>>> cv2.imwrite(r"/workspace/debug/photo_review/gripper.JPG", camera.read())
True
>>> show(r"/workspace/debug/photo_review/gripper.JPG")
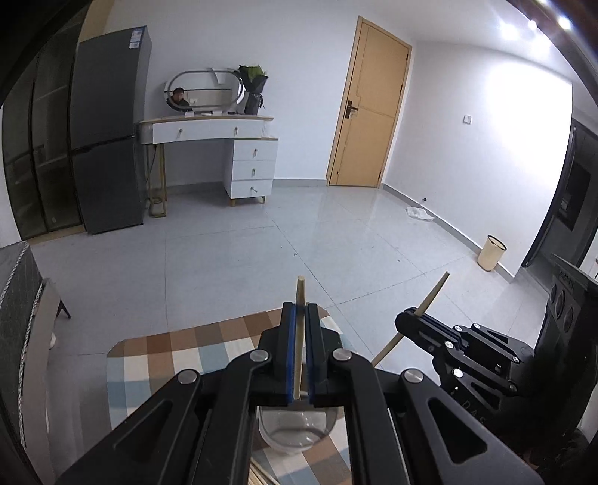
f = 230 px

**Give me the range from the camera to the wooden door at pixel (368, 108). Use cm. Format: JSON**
{"estimate_cm": 217}

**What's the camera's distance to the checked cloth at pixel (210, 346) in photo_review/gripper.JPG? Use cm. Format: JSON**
{"estimate_cm": 46}

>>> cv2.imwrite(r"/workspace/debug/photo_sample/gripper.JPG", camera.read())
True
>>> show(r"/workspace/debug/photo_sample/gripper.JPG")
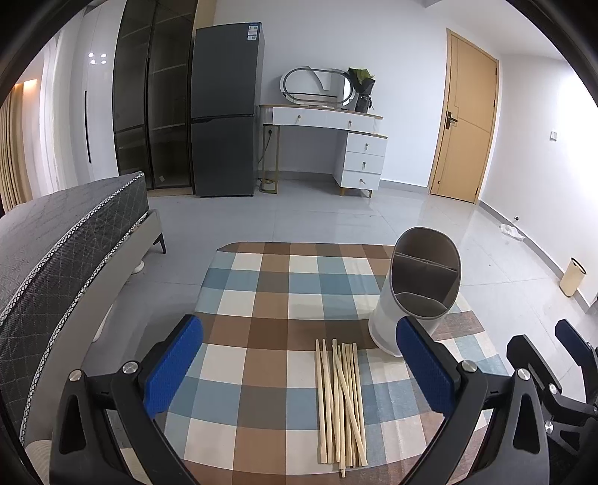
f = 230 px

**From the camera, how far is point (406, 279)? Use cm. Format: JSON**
{"estimate_cm": 31}

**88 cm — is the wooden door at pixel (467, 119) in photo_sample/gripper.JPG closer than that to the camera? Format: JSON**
{"estimate": false}

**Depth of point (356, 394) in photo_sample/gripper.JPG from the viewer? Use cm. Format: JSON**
{"estimate_cm": 27}

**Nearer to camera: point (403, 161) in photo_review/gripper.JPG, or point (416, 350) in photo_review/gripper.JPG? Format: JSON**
{"estimate": "point (416, 350) in photo_review/gripper.JPG"}

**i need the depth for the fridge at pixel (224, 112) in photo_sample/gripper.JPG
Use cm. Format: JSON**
{"estimate_cm": 133}

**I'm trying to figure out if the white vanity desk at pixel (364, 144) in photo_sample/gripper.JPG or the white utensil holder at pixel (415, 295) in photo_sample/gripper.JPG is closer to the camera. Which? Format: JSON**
{"estimate": "white utensil holder"}

